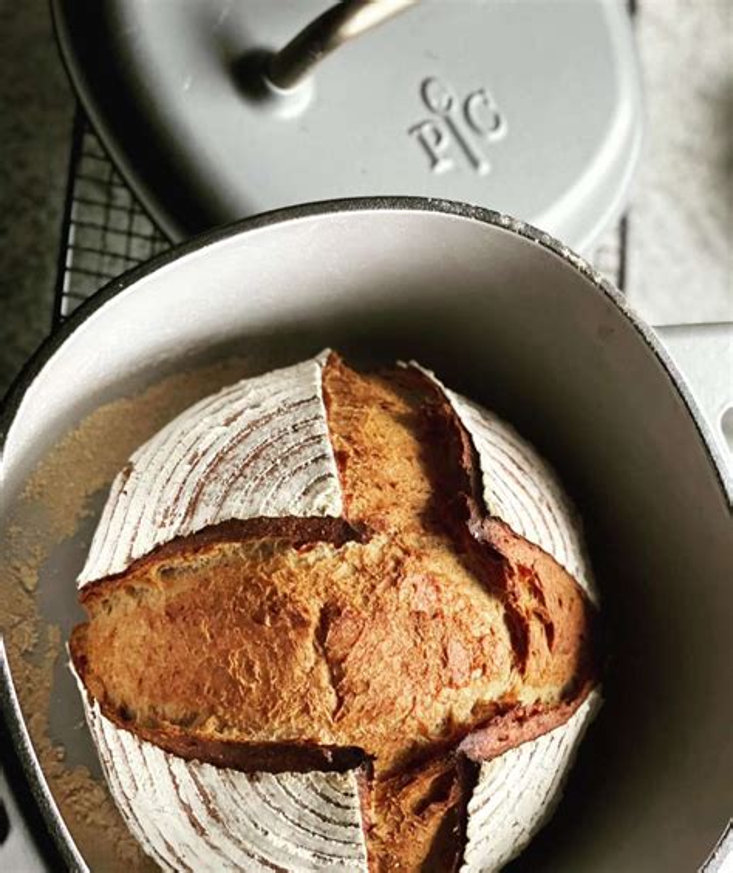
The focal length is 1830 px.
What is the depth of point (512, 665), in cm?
64.9
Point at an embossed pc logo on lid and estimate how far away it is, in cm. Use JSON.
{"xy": [458, 127], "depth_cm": 77.3}
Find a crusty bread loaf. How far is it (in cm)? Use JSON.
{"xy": [354, 629], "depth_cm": 63.1}
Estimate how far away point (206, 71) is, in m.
0.731
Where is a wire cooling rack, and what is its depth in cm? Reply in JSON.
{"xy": [133, 235], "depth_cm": 79.8}
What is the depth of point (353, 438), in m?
0.659
